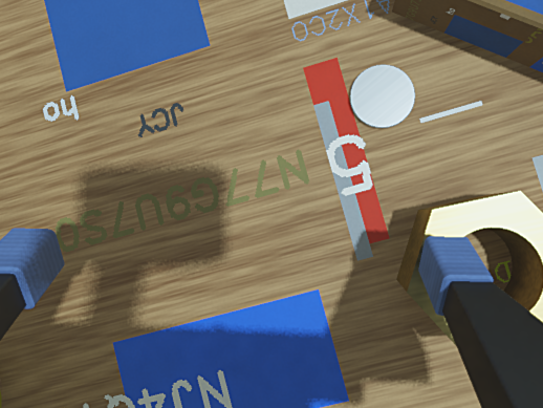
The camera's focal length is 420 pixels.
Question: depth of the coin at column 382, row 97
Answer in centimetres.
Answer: Somewhere near 12.8 centimetres.

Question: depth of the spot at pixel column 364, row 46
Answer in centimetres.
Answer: Somewhere near 13.1 centimetres.

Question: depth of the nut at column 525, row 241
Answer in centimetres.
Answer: Somewhere near 10.7 centimetres.

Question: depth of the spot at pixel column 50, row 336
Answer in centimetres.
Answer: Somewhere near 14.6 centimetres.

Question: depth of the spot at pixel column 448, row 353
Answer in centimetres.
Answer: Somewhere near 12.6 centimetres.

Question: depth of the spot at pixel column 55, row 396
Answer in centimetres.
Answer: Somewhere near 14.5 centimetres.

